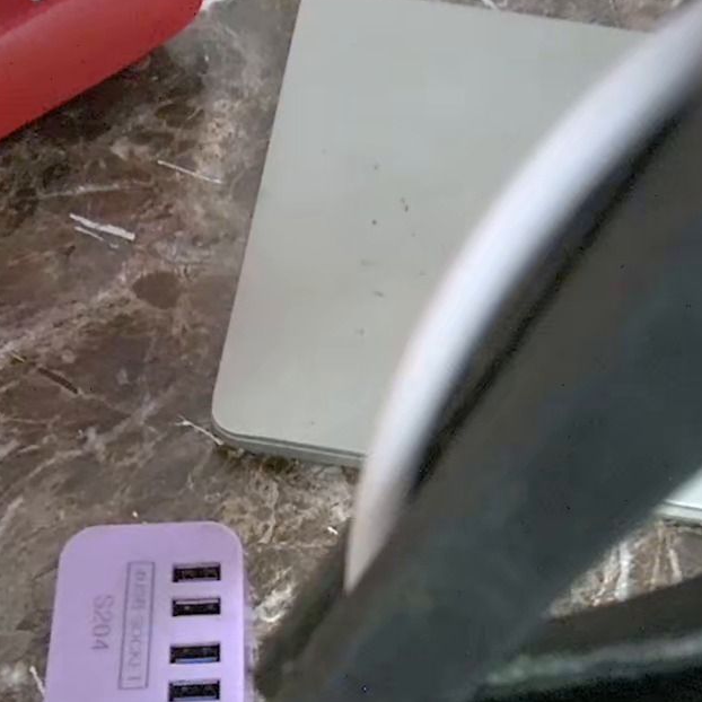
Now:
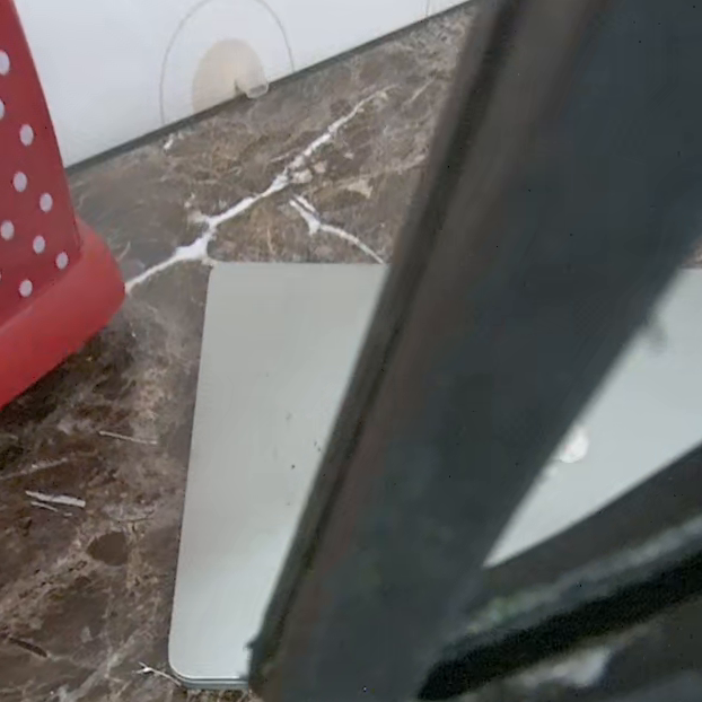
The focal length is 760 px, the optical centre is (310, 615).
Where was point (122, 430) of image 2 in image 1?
[183, 163]
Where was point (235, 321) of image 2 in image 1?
[325, 57]
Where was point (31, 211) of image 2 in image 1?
out of view
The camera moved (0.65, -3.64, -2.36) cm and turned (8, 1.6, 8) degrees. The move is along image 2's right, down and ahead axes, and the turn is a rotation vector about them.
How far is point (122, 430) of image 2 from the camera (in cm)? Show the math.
Same point in image 1: (183, 163)
Lens distortion: small, but non-square pixels can throw off triangulation
Depth: about 33.8 cm
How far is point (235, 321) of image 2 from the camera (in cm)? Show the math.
Same point in image 1: (325, 57)
Lens distortion: small, but non-square pixels can throw off triangulation
Depth: about 35.4 cm
